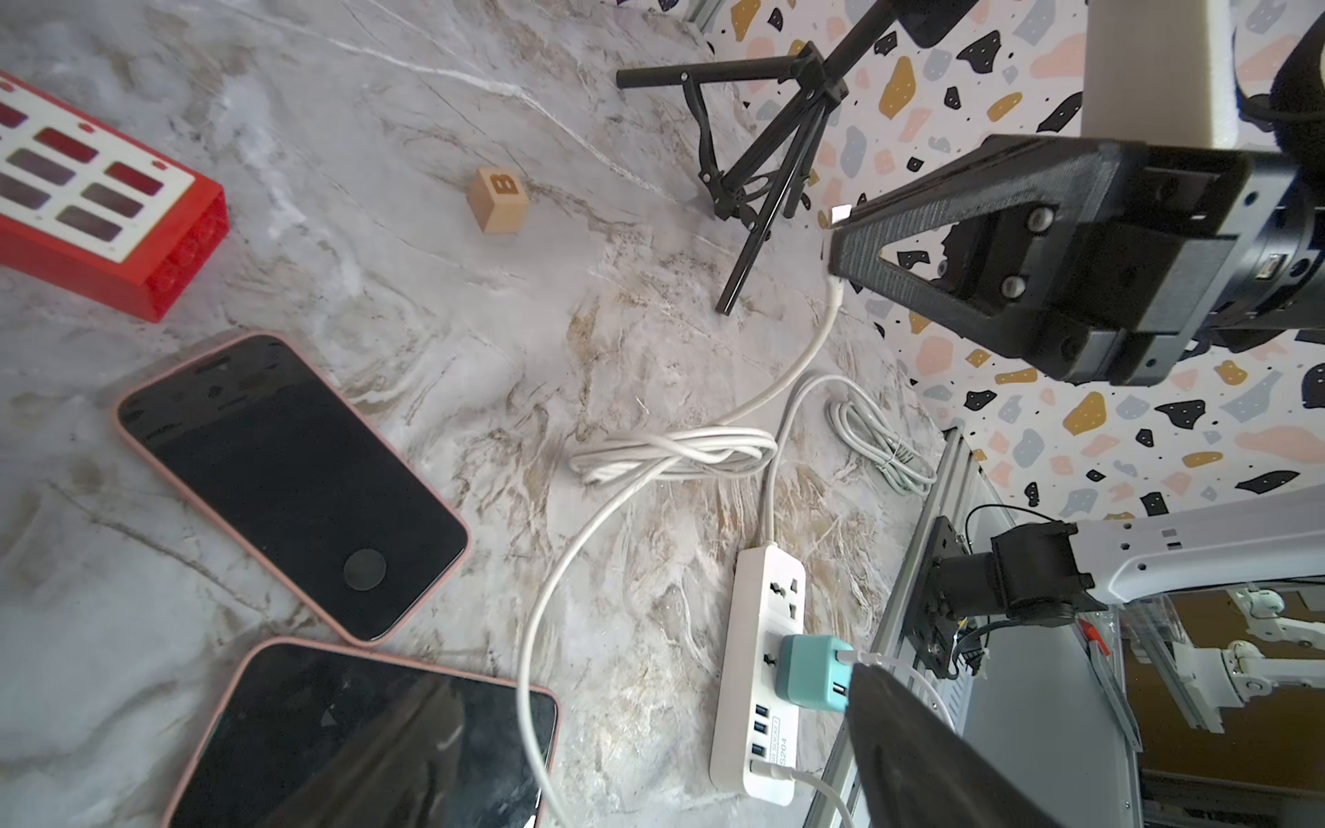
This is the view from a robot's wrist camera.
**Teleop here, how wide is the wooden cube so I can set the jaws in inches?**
1.8

